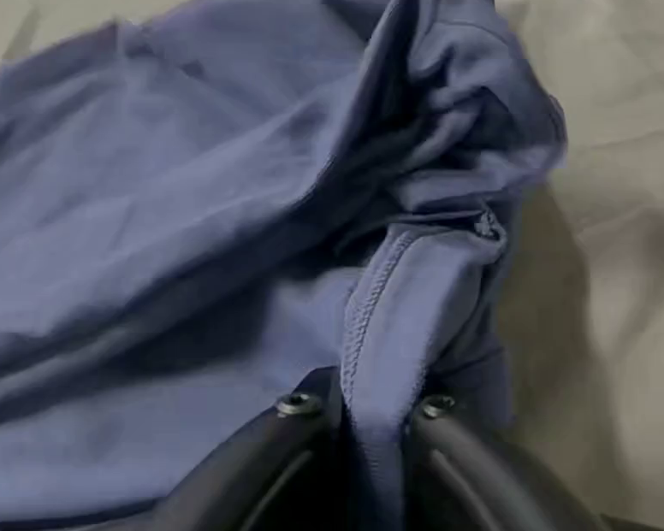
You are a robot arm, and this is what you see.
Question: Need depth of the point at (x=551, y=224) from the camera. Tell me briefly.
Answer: Maybe 16.2 cm.

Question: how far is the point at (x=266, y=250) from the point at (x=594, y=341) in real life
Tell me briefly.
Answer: 10.6 cm or so.

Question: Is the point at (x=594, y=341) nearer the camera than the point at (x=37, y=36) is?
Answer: Yes

